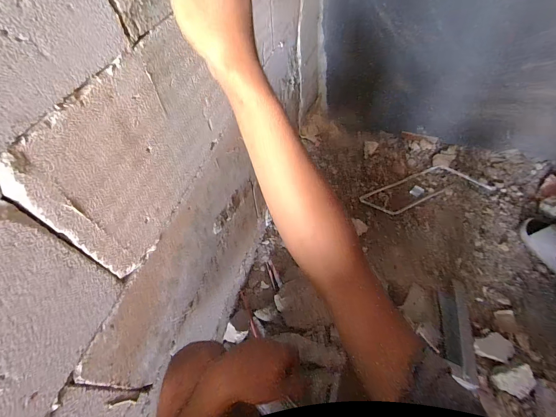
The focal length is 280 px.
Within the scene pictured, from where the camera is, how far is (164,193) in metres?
0.38

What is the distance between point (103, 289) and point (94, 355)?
7.8 cm

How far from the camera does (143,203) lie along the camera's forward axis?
34.0 cm

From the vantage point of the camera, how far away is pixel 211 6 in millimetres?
208

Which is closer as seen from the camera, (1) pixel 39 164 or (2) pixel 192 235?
(1) pixel 39 164

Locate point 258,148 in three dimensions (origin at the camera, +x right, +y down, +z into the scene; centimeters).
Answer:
(-1.8, -5.7, 26.1)

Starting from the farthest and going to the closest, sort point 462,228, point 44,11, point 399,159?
point 399,159 > point 462,228 > point 44,11

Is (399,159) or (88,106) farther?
(399,159)

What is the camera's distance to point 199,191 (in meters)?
0.47

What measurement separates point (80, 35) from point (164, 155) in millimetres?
151

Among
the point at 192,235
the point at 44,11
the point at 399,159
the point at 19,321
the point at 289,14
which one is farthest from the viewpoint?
the point at 399,159

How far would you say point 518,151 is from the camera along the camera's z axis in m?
1.12

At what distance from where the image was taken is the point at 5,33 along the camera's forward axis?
181 millimetres

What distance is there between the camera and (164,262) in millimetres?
411

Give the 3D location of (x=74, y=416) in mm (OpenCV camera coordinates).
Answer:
(-223, 228, 305)

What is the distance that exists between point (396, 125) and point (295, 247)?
3.620 ft

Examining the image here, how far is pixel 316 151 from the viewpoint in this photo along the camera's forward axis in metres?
1.25

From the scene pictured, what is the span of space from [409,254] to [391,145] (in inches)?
19.19

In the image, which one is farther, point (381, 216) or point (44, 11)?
point (381, 216)

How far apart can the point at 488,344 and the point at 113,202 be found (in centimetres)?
96.9

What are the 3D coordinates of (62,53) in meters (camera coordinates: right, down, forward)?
(-0.168, -0.121, 0.217)

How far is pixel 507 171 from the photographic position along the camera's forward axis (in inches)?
43.27

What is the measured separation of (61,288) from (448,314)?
0.91 metres
